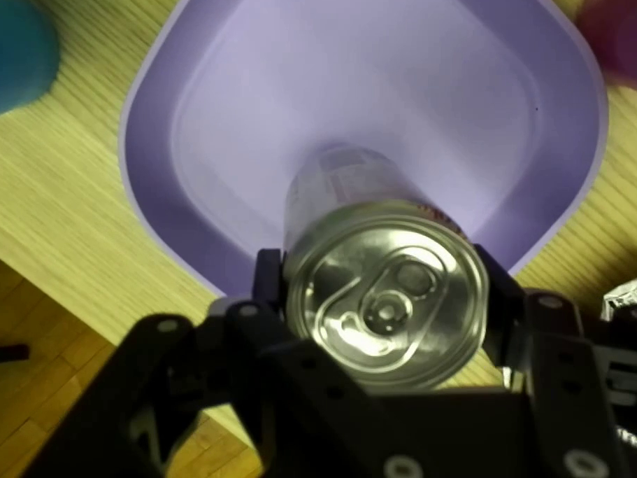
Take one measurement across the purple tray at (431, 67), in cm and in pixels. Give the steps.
Actual span ≈ 20.2 cm
Edges: (120, 134), (605, 134)
Span in pixels = 605 - 120 = 485 px
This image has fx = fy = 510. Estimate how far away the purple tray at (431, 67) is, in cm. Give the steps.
Distance from the camera = focal length * actual span / span in pixels = 510 * 20.2 / 485 = 21.2 cm
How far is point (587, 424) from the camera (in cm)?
7.6
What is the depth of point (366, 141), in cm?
24.3
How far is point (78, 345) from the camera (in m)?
1.184
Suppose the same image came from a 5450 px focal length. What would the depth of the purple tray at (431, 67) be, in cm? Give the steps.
Distance from the camera = focal length * actual span / span in pixels = 5450 * 20.2 / 485 = 227.0 cm
